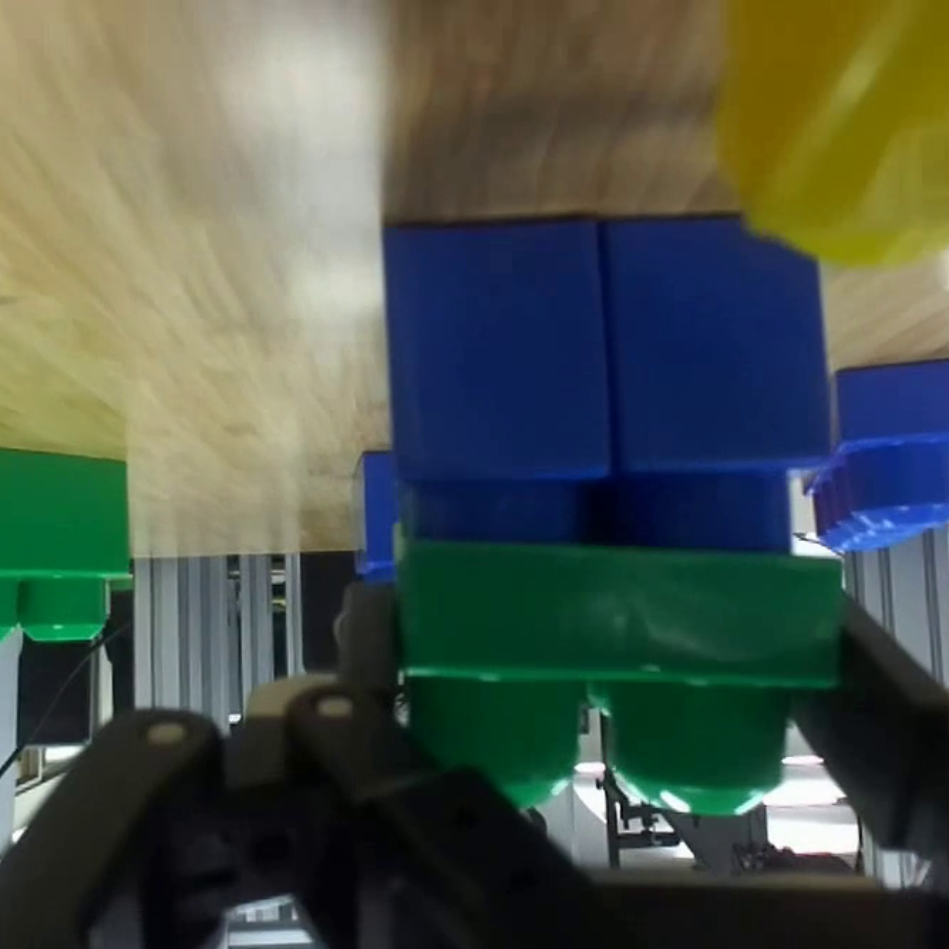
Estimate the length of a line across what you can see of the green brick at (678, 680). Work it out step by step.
Physical span ≈ 5.7 cm
Opposite edges: (405, 669), (826, 687)
Span in the image = sqrt((826 - 405)^2 + (687 - 669)^2) = 421 px
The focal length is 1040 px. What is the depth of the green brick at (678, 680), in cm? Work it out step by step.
Distance = focal length * physical span / span in the image = 1040 * 5.7 / 421 = 14.1 cm
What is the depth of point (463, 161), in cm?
12.7
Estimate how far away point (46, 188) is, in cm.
12.9
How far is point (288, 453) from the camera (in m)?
0.337
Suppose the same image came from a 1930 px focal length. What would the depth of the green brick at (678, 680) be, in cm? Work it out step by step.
Distance = focal length * physical span / span in the image = 1930 * 5.7 / 421 = 26.1 cm
